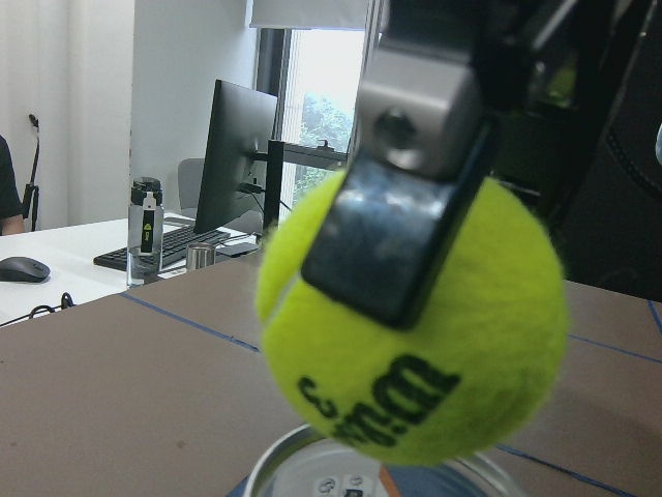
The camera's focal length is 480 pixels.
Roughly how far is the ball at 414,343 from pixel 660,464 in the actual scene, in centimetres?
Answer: Around 58.0 centimeters.
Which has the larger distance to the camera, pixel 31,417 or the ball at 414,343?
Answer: Pixel 31,417.
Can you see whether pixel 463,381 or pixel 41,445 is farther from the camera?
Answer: Pixel 41,445.
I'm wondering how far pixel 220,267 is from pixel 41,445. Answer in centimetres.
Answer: Around 53.8 centimeters.
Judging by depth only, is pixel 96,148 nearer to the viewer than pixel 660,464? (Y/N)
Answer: N.
